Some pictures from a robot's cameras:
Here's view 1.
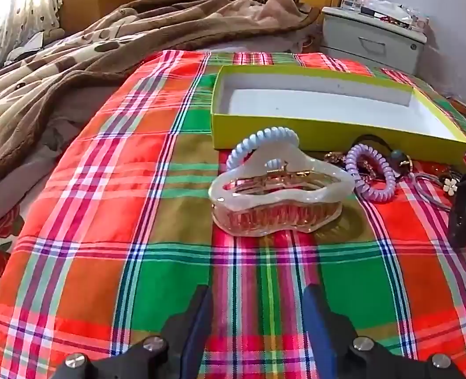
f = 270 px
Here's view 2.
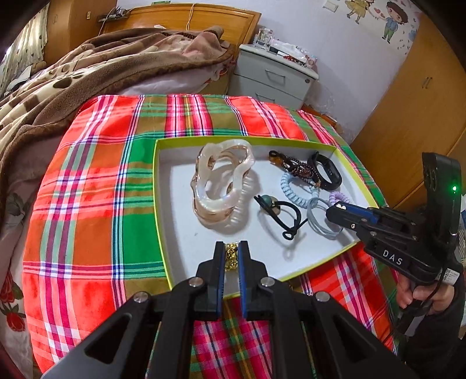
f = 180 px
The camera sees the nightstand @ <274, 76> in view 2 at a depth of 69.7 cm.
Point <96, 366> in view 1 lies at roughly 6.4 cm from the camera.
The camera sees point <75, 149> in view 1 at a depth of 25.5 cm.
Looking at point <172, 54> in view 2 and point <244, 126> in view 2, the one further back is point <172, 54> in view 2.
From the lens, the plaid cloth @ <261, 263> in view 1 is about 15.7 cm away.
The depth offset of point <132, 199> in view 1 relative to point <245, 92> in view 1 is -13.5 cm.
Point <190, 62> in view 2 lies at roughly 44.8 cm from the camera.
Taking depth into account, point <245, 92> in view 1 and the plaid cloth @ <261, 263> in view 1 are 24.4 cm apart.
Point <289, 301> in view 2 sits 6.2 cm from the camera.
